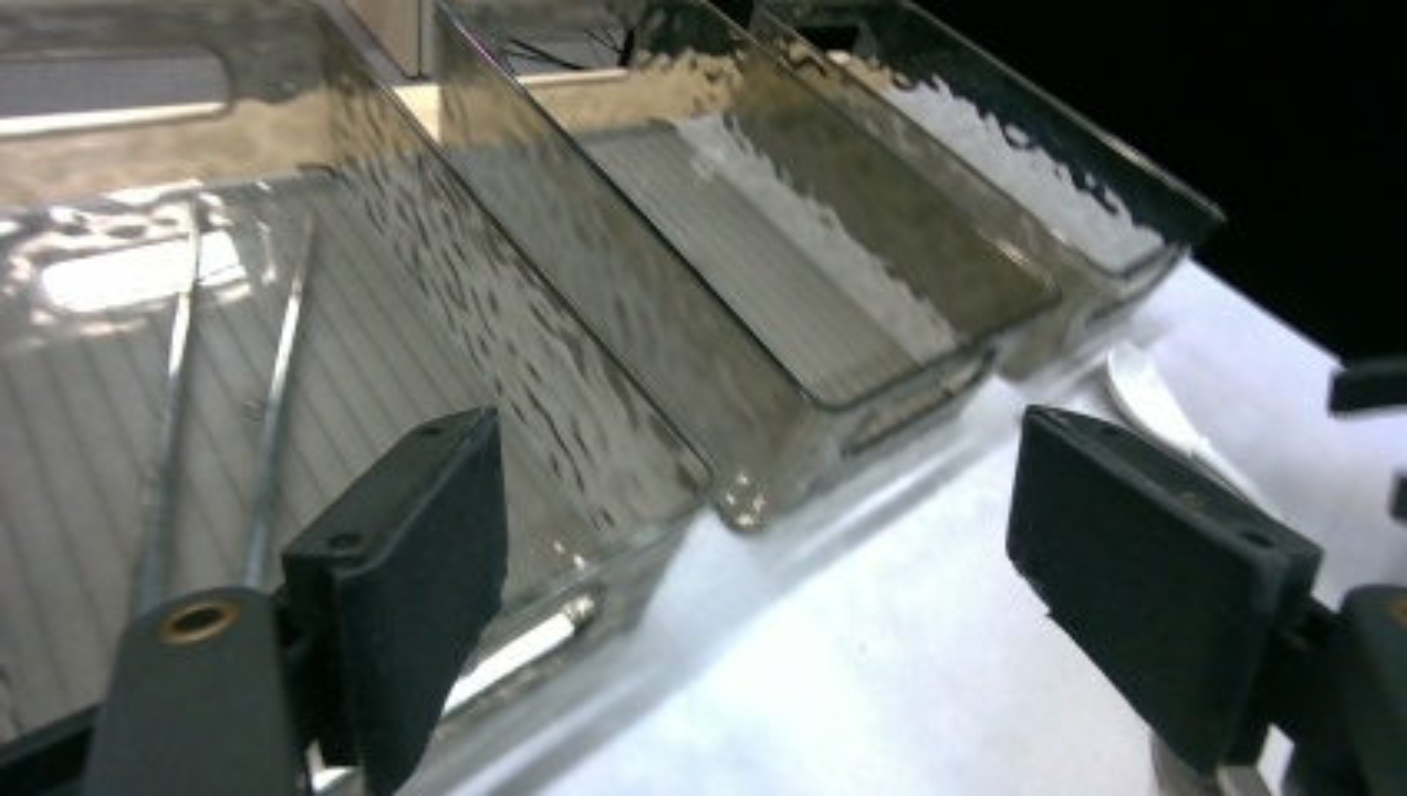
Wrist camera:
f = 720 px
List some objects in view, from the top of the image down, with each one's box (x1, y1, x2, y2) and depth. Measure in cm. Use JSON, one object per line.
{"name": "transparent gray plastic bin", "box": [750, 0, 1221, 378], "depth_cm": 47.8}
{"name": "transparent gray plastic bin", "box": [435, 0, 1055, 531], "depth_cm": 36.9}
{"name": "transparent gray plastic bin", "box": [0, 3, 707, 733], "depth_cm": 27.4}
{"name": "metal rod", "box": [133, 202, 202, 617], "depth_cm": 19.7}
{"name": "metal rod", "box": [242, 212, 315, 587], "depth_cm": 22.4}
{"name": "white plastic spoon", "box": [1105, 342, 1281, 517], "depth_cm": 40.3}

